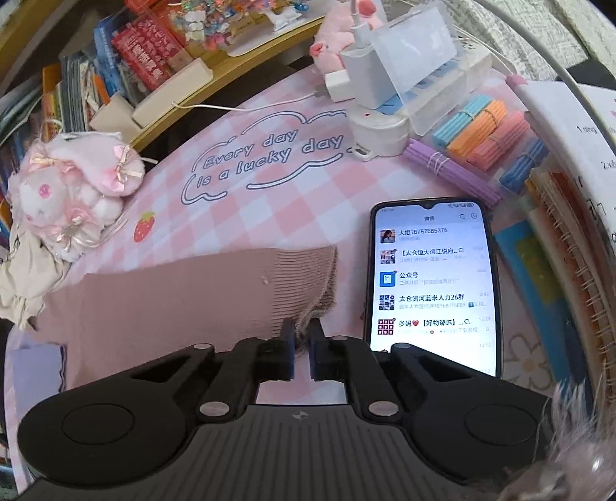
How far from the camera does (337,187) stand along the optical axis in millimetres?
207

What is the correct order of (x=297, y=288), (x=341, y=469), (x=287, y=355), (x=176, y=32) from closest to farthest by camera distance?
(x=341, y=469), (x=287, y=355), (x=297, y=288), (x=176, y=32)

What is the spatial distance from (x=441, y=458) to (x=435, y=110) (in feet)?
0.708

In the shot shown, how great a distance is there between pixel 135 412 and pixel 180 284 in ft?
0.607

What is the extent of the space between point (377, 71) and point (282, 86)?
0.618ft

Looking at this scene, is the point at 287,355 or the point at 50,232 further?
the point at 50,232

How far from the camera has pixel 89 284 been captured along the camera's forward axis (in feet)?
0.924

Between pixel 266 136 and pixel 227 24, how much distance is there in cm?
19.3

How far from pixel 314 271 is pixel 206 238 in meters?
0.109

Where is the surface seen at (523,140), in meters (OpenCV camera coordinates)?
(0.163, -0.085, 0.148)

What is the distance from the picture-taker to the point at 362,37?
5.55 inches

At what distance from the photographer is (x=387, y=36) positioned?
0.137 meters

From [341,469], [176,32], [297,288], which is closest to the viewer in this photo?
[341,469]

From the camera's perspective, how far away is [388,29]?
0.136m

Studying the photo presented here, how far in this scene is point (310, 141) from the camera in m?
0.242

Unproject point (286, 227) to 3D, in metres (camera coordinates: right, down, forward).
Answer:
(-0.008, -0.022, 0.210)

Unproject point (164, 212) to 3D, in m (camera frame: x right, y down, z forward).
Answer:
(-0.145, -0.048, 0.287)

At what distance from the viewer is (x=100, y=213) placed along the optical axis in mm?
312

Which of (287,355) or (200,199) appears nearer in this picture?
(287,355)

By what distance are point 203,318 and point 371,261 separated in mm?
126

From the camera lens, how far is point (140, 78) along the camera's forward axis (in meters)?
0.309

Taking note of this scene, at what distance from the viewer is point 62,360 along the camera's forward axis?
25.8 cm

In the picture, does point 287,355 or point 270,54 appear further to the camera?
point 270,54
